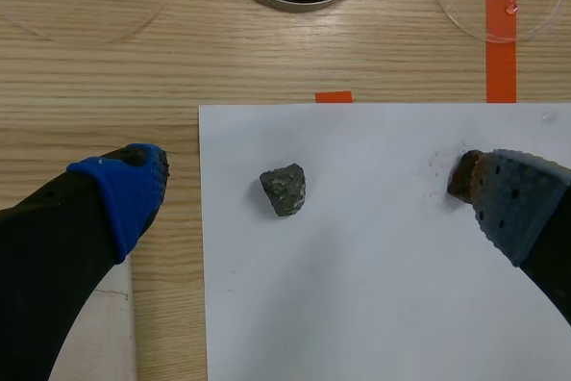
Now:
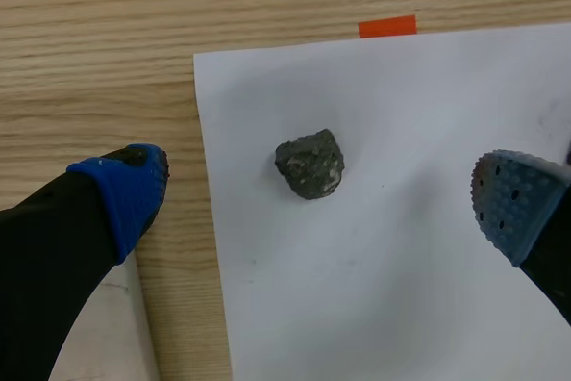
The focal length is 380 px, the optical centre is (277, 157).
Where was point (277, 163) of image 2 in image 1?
[263, 183]
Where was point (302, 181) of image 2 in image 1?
[280, 198]
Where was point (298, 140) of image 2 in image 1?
[275, 170]
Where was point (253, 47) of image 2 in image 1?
[243, 104]
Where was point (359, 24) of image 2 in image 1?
[315, 94]
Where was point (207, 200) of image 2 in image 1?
[198, 220]
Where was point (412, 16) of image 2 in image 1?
[349, 92]
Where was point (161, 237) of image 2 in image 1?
[156, 252]
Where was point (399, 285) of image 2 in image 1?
[345, 288]
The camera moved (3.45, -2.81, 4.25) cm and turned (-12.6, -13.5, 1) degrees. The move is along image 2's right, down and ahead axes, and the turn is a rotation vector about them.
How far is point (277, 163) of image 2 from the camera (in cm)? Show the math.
In image 1: (263, 183)
Lens distortion: small
Without the rotation = (263, 183) rotated by (12.6, 13.5, -1) degrees = (354, 98)
Disparity in x = 354 − 277 = 77 px
Pixels from centre = 354 − 277 = 77 px
Depth = (focal length × move right − pixels from centre × move ahead) / disparity = (380 × 3.45 − 77 × 4.25) / 77 = (1311 − 327.25) / 77 = 983.75 / 77 = 12.8 cm
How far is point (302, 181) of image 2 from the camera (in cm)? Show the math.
In image 1: (280, 198)
Lens distortion: small
Without the rotation = (280, 198) rotated by (12.6, 13.5, -1) degrees = (372, 113)
Disparity in x = 372 − 302 = 70 px
Pixels from centre = 372 − 277 = 95 px
Depth = (focal length × move right − pixels from centre × move ahead) / disparity = (380 × 3.45 − 95 × 4.25) / 70 = (1311 − 403.75) / 70 = 907.25 / 70 = 13.0 cm
